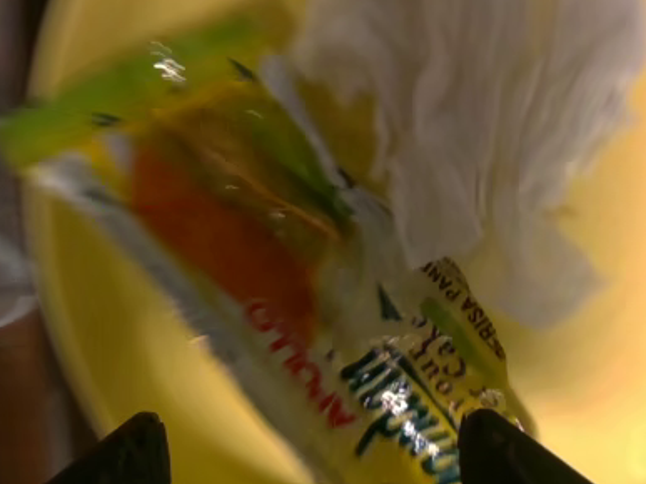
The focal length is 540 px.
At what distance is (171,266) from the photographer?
9.7 cm

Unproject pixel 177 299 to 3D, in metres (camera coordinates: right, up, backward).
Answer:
(-0.026, -0.010, -0.098)

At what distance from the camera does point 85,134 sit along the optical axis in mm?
92

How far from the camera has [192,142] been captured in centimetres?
9.8

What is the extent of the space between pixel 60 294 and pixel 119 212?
0.021 metres

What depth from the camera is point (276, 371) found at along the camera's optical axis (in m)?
0.102

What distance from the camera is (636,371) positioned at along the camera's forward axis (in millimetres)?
116

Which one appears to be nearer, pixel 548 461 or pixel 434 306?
pixel 548 461

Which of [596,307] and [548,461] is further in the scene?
[596,307]

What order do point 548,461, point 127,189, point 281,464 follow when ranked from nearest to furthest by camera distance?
point 548,461
point 127,189
point 281,464

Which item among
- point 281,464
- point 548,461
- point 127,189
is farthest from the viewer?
point 281,464

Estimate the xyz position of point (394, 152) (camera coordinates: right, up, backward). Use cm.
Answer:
(1.4, 1.8, -11.0)

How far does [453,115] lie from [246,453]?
0.273ft

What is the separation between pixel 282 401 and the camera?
0.334ft

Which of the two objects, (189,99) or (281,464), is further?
(281,464)

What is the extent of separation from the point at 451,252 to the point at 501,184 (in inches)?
0.69

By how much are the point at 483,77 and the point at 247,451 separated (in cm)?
9.2

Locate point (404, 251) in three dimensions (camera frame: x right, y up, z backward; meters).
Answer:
(0.016, -0.002, -0.110)

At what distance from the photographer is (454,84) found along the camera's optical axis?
0.361 feet

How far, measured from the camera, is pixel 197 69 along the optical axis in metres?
0.096

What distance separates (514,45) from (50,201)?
0.096m

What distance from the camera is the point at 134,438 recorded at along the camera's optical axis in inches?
3.24
